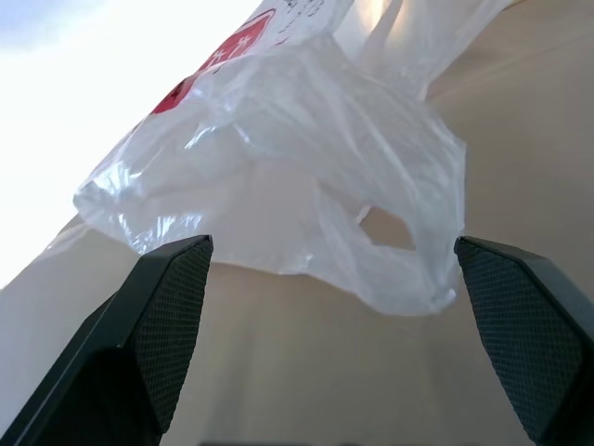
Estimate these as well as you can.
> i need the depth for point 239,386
14.5 cm
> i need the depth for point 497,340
8.2 cm
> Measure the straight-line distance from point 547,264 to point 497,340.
2.1 cm
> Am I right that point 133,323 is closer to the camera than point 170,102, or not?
yep
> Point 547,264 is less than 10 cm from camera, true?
yep
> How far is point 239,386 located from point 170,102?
14.6 cm
